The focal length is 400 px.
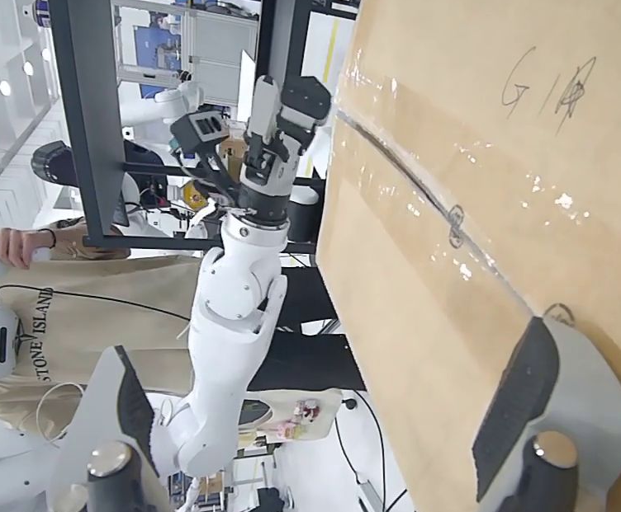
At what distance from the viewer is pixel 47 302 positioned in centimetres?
88.7

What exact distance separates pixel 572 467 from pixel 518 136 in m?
0.110

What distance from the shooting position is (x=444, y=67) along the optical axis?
0.584ft

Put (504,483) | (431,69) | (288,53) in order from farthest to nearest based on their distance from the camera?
(288,53), (431,69), (504,483)

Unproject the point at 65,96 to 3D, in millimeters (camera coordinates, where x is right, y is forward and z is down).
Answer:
(-354, 614, -228)

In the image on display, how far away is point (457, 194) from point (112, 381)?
0.466 ft

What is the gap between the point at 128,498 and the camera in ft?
0.226

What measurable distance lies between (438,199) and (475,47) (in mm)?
62

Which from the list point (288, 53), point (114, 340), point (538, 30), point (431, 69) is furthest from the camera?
point (114, 340)

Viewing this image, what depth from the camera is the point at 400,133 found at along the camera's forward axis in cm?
21.4

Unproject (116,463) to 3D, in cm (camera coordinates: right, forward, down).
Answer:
(-3.7, 7.4, 4.0)

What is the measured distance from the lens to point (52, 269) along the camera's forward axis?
0.931 meters

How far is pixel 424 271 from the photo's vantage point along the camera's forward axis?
0.601ft

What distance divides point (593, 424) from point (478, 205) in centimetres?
9.9

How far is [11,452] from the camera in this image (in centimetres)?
46.4

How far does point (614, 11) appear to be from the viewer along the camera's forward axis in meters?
0.105

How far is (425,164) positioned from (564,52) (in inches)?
3.09

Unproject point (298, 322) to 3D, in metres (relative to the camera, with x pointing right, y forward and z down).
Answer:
(-0.040, 1.162, 0.208)

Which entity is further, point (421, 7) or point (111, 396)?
point (421, 7)

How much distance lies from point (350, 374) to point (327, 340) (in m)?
0.120

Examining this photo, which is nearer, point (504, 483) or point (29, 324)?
point (504, 483)

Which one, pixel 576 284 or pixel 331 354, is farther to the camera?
pixel 331 354

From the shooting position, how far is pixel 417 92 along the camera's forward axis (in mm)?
199
